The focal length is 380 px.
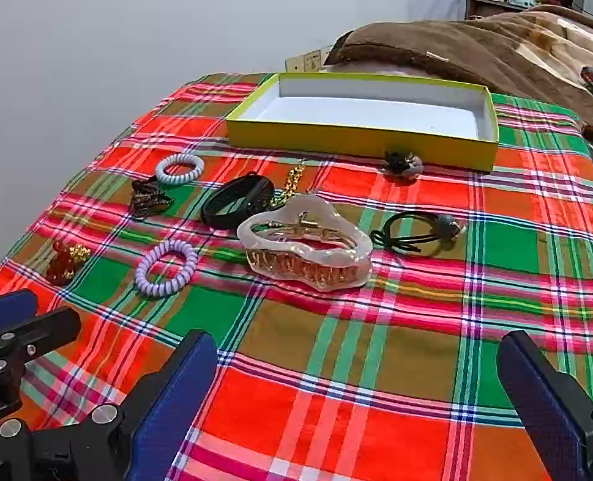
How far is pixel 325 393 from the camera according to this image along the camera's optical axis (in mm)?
192

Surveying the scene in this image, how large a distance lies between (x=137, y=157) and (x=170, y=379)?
1.242 feet

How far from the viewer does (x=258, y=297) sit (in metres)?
0.246

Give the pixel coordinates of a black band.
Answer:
(237,200)

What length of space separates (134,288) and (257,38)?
1.107 m

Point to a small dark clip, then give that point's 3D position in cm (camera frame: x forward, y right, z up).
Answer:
[402,165], at (31.3, 9.1, 6.5)

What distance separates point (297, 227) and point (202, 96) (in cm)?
37.6

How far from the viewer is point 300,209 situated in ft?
0.817

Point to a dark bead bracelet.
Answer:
[149,197]

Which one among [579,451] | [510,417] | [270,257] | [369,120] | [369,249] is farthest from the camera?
[369,120]

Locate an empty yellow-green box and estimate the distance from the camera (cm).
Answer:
[366,135], 33.4 cm

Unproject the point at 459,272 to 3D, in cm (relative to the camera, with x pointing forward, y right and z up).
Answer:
(23.8, 11.0, -2.3)

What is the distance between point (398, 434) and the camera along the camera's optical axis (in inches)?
6.60

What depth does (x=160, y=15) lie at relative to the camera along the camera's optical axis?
861 mm

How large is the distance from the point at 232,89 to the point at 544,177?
443 millimetres

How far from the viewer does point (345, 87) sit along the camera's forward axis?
1.493 feet

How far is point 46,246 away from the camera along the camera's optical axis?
324mm

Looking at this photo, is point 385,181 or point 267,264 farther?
point 385,181

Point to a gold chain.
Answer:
(294, 179)

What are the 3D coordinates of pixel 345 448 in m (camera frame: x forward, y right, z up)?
(0.167, 0.021, -0.104)

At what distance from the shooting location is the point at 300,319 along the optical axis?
22.8 cm

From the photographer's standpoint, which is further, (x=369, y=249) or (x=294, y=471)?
(x=369, y=249)

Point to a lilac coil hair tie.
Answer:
(167,268)
